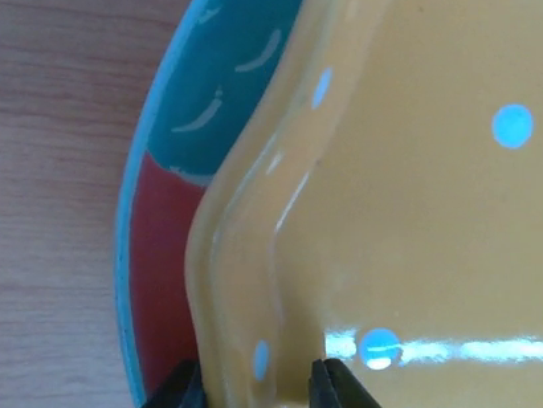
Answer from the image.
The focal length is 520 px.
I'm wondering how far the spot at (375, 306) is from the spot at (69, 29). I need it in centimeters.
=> 10.2
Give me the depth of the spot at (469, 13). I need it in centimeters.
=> 11.7
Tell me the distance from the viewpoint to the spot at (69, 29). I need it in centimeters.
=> 12.9
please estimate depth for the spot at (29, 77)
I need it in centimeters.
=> 13.0
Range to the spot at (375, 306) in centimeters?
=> 12.1
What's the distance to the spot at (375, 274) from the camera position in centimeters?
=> 12.0
